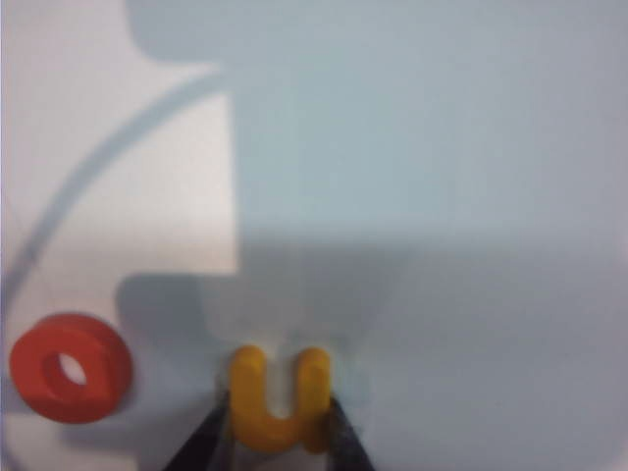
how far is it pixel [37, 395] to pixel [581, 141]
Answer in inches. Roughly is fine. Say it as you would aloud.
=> five inches
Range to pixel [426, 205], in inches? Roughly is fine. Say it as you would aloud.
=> three inches
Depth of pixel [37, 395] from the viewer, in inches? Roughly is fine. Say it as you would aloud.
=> four inches
